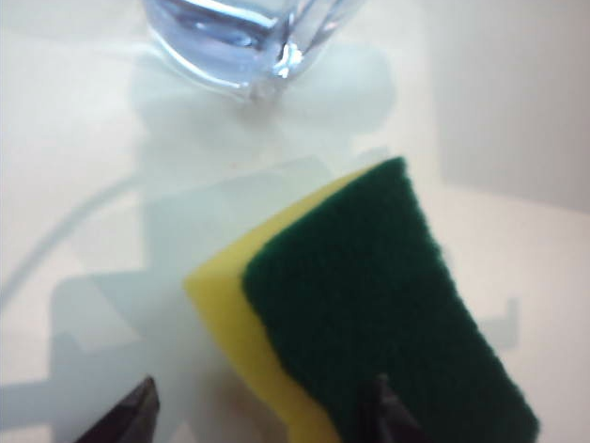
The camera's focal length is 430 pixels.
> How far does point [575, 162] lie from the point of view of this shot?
Around 172 mm
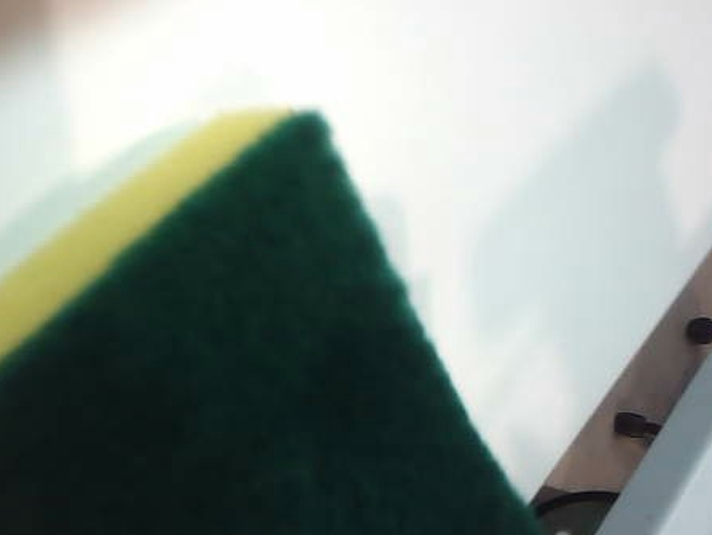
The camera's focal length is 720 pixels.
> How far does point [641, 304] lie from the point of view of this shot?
Around 218 mm
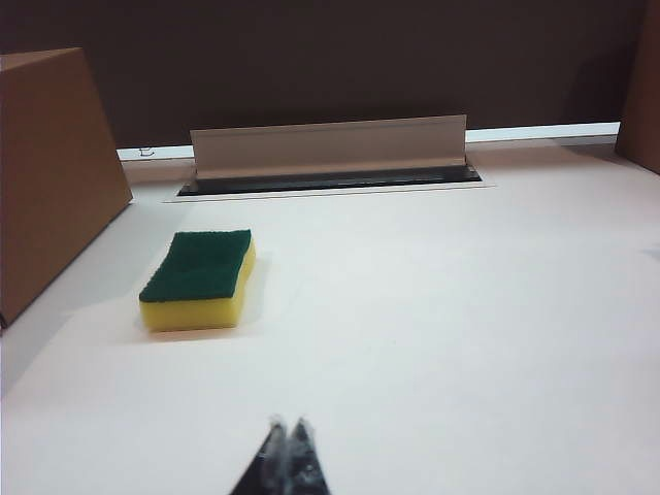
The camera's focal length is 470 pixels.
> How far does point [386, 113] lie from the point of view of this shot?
Around 654 mm
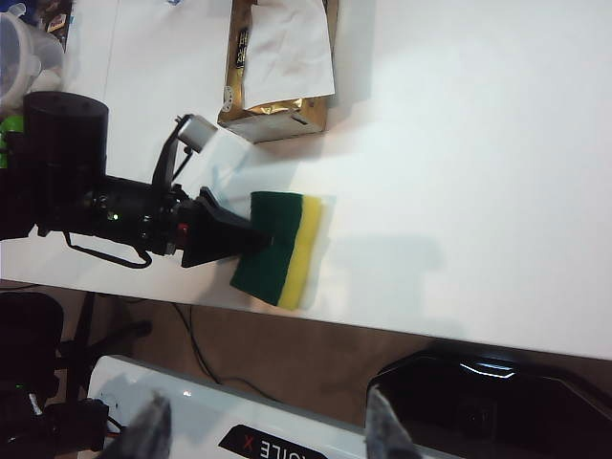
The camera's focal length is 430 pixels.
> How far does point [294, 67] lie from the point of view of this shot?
Around 379 mm
